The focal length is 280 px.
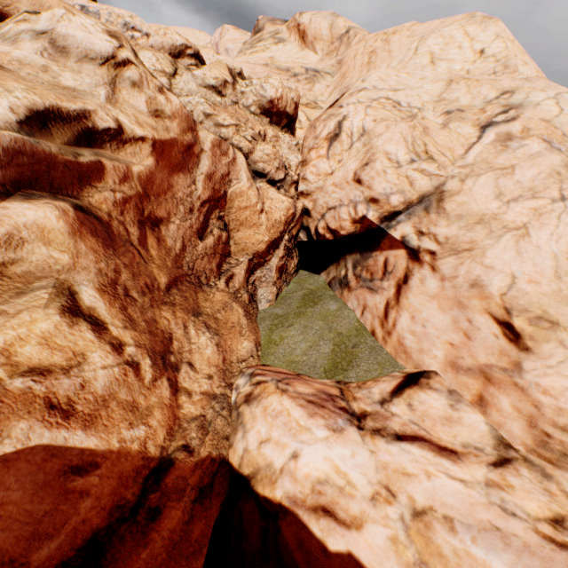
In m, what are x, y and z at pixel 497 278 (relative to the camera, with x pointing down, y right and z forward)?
(-0.17, 6.38, 8.49)

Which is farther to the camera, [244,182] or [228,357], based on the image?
[244,182]

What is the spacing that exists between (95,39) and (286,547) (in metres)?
11.5

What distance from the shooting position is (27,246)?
4.30 metres

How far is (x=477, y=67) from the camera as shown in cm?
1462

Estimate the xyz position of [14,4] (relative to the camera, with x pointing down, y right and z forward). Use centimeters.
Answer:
(-1234, -1191, 1255)

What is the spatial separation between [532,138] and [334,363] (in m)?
10.7

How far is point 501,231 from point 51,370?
38.0ft

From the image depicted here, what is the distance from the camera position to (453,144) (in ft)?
36.2

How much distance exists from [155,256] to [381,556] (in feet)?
28.4

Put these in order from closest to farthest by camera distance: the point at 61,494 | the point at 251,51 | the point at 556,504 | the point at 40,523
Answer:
1. the point at 40,523
2. the point at 61,494
3. the point at 556,504
4. the point at 251,51

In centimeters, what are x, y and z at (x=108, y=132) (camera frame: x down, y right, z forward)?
(-332, -385, 624)

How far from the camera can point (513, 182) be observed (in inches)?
370

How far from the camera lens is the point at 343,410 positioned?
8570 millimetres

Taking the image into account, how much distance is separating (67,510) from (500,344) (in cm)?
1025

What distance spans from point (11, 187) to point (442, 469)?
10763mm

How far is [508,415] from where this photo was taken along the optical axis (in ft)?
25.9

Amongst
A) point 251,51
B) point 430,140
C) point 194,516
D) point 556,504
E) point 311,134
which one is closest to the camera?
point 194,516

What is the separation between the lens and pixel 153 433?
5641mm

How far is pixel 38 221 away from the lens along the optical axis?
4.35m

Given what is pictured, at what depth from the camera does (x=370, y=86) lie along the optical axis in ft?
49.5

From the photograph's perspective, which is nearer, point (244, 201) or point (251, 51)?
point (244, 201)

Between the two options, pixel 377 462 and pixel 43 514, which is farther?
pixel 377 462
